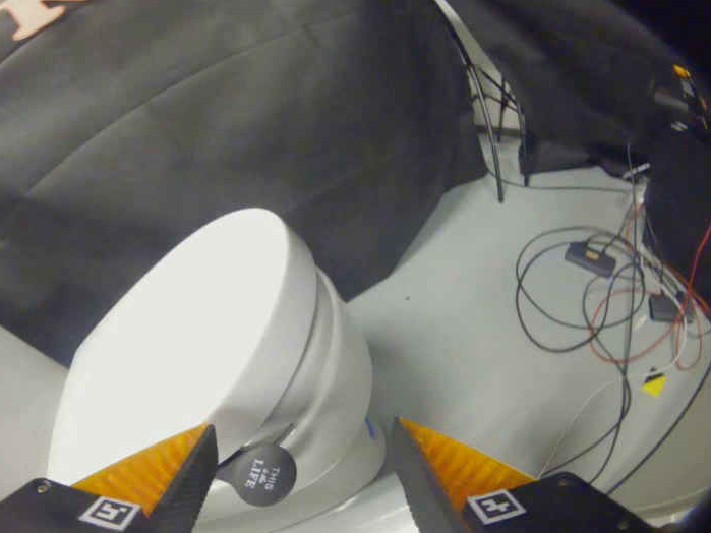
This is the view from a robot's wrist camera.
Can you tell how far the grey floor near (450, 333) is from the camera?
about 615 mm

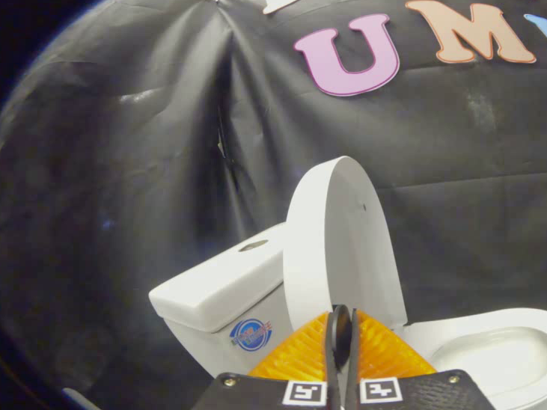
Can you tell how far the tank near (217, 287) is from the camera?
about 217 mm

